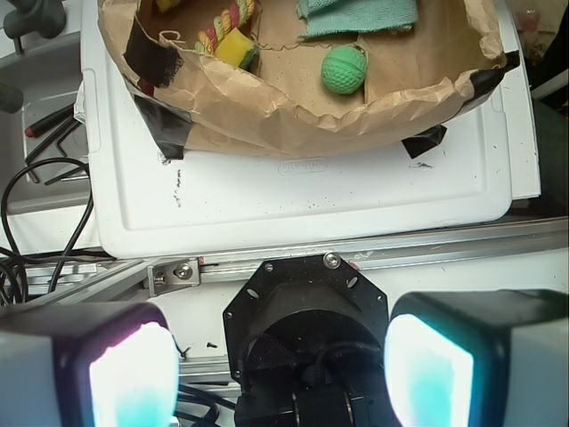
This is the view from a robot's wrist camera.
(1) Could you estimate how far the white tray @ <313, 196> is from the camera? A rough figure will do.
Solution: It's roughly 27 cm from the lens.
(2) depth of pixel <443, 143>
A rough figure will do.
Solution: Roughly 27 cm.
(3) Where along the depth axis is pixel <557, 282>, counting from the camera? A rough figure will do.
Solution: The depth is 26 cm.
(4) Depth to pixel <181, 303>, please. A rough figure will do.
Solution: Maybe 28 cm.
(5) Is the camera more than 60 cm away from pixel <267, 48>?
Solution: no
(6) how far away is pixel <209, 209> from the camera in this shot
A rough figure will do.
Solution: It's roughly 28 cm from the lens.
(7) So is pixel <506, 88> further from the camera than 16 cm, would you say?
Solution: yes
